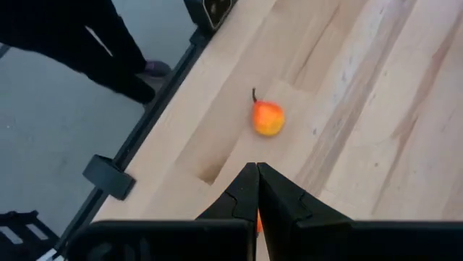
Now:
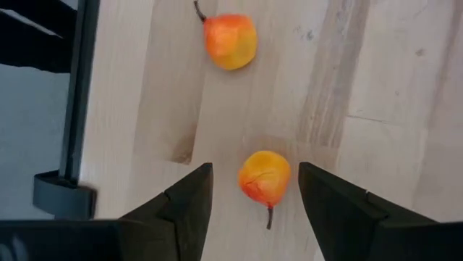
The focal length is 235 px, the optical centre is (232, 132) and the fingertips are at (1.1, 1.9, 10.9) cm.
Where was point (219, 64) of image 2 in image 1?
[258, 128]
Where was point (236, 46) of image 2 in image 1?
[271, 121]
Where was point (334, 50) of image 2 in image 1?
[327, 145]
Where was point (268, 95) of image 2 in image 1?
[280, 157]
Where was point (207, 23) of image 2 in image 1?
[257, 103]
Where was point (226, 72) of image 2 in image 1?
[258, 134]
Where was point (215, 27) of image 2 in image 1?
[262, 107]
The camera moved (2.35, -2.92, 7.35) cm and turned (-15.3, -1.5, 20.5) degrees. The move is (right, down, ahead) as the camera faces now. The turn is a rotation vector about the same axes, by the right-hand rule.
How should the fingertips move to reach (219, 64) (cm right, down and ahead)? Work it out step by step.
Same point in image 1: (258, 128)
Lens distortion: small
Corrected for the turn = (258, 128) rotated by (15.3, 1.5, -20.5) degrees = (251, 54)
Disparity in x = 251 − 219 = 32 px
Pixels from centre = 251 − 232 = 19 px
Depth = (focal length × move right − pixels from centre × move ahead) ÷ disparity = (235 × 2.35 − 19 × 7.35) ÷ 32 = (552.25 − 139.65) ÷ 32 = 412.6 ÷ 32 = 12.9 cm
Right of the camera = (x − centre x) × depth ÷ focal length = (219 − 232) × 12.9 ÷ 235 = -0.7 cm
Down from the camera = (y − centre y) × depth ÷ focal length = (64 − 132) × 12.9 ÷ 235 = -3.7 cm
From the fingertips = (right, down, depth) − fingertips = (-0.7, -3.7, 12.9) − (1.1, 1.9, 10.9) = (-1.8, -5.6, 2.0) cm
Is that point where the fingertips would close? no
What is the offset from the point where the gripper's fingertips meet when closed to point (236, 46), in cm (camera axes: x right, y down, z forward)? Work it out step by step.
Same point in image 1: (271, 121)
Lens distortion: small
Corrected for the turn = (271, 121) rotated by (15.3, 1.5, -20.5) degrees = (261, 42)
Disparity in x = 261 − 236 = 25 px
Pixels from centre = 261 − 232 = 29 px
Depth = (focal length × move right − pixels from centre × move ahead) ÷ disparity = (235 × 2.35 − 29 × 7.35) ÷ 25 = (552.25 − 213.15) ÷ 25 = 339.1 ÷ 25 = 13.6 cm
Right of the camera = (x − centre x) × depth ÷ focal length = (236 − 232) × 13.6 ÷ 235 = 0.2 cm
Down from the camera = (y − centre y) × depth ÷ focal length = (46 − 132) × 13.6 ÷ 235 = -5.0 cm
From the fingertips = (right, down, depth) − fingertips = (0.2, -5.0, 13.6) − (1.1, 1.9, 10.9) = (-0.9, -6.9, 2.7) cm
Is that point where the fingertips would close? no
